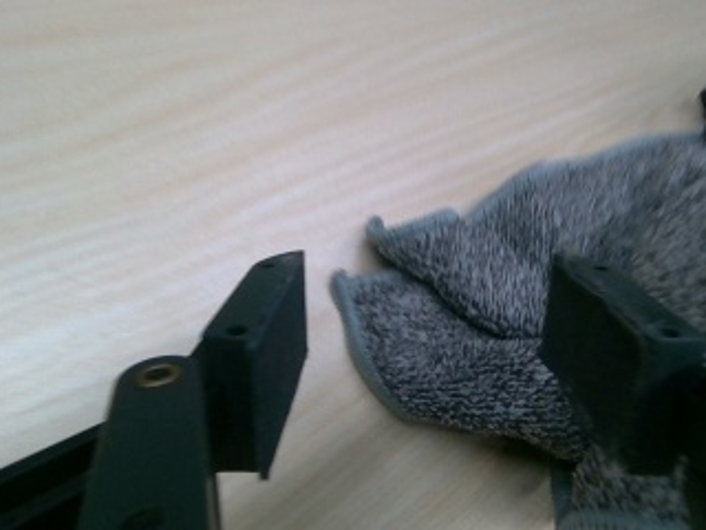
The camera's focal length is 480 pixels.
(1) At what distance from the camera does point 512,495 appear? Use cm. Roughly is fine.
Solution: 14cm from the camera.
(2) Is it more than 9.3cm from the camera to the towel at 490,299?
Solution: Yes
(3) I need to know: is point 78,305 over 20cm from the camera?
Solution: No
